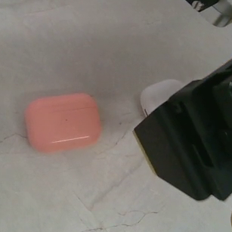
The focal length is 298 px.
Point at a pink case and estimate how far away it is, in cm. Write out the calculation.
Location: (63, 122)
Opposite edges: (25, 128), (99, 116)
Apparent span = √((99 - 25)² + (128 - 116)²) = 75 px
Real span ≈ 5.9 cm
Distance = focal length · real span / apparent span = 298 · 5.9 / 75 = 23.4 cm
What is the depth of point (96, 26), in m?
0.285
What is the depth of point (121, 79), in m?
0.277
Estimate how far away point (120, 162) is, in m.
0.256
